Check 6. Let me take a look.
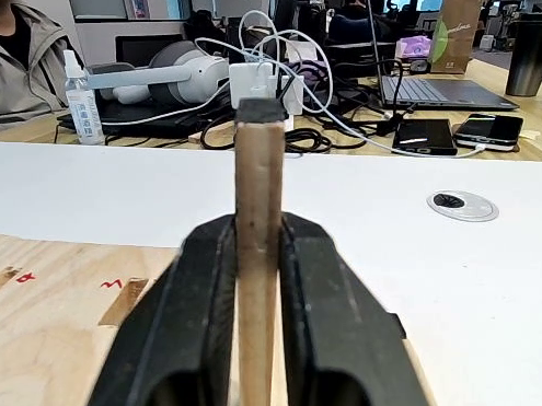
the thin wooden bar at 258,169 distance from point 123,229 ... 25.0 centimeters
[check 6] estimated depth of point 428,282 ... 23.2 centimeters
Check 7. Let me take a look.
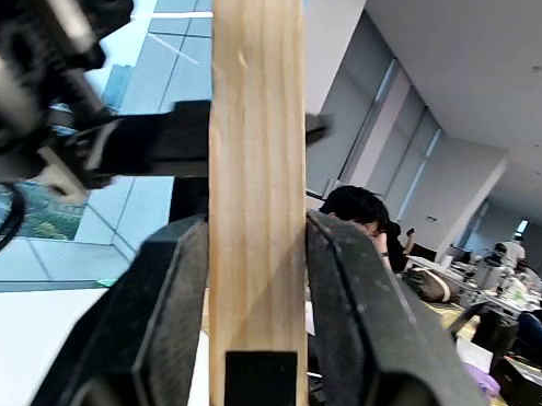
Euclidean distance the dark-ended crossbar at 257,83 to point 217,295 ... 6.3 centimeters
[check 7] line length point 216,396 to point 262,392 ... 1.3 centimeters
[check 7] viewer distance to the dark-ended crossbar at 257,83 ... 10.0 centimeters
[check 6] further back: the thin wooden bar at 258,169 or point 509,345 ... Point 509,345
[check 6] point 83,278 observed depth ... 20.1 centimeters
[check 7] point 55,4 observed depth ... 10.7 centimeters
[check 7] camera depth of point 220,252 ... 9.3 centimeters
